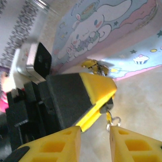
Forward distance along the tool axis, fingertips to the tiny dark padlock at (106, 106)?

5.2 cm.

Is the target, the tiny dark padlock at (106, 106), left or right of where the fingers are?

Right.

